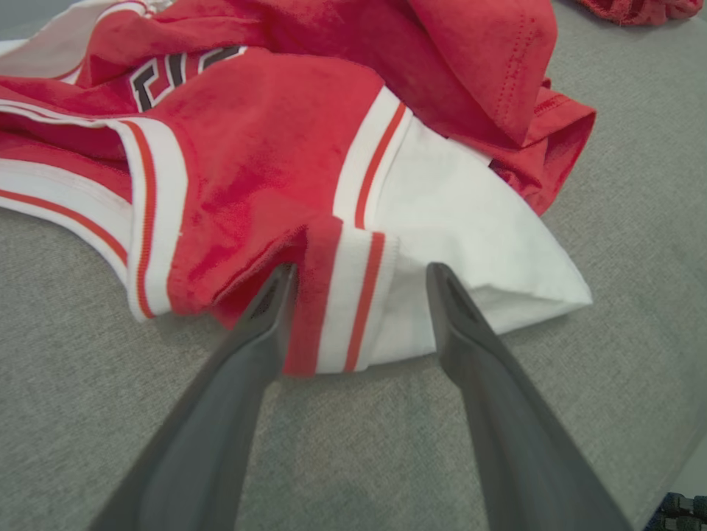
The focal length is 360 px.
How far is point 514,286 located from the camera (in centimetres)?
13.2

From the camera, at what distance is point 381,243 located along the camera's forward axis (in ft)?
0.334

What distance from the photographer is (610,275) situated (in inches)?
7.19

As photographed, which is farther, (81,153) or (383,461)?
(81,153)

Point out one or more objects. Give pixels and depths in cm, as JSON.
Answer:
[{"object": "garment", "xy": [249, 170], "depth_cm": 12.0}]

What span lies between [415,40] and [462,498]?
0.187m

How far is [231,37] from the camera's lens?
140 millimetres

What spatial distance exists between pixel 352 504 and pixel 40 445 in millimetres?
109

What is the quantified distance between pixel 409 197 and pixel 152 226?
0.303 ft

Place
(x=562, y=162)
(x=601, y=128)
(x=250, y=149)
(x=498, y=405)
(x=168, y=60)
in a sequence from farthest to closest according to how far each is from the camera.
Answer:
(x=601, y=128), (x=562, y=162), (x=168, y=60), (x=250, y=149), (x=498, y=405)

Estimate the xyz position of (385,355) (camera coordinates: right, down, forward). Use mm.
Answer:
(11, 32, 128)

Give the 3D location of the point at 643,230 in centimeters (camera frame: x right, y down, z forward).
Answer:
(16.4, -2.0, 20.0)

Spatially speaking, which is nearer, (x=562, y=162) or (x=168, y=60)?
(x=168, y=60)

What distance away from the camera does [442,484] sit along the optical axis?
0.438 feet

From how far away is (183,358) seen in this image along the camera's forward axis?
135 mm

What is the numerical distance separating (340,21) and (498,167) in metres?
0.099

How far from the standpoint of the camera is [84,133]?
152 mm

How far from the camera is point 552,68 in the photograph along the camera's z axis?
0.843ft
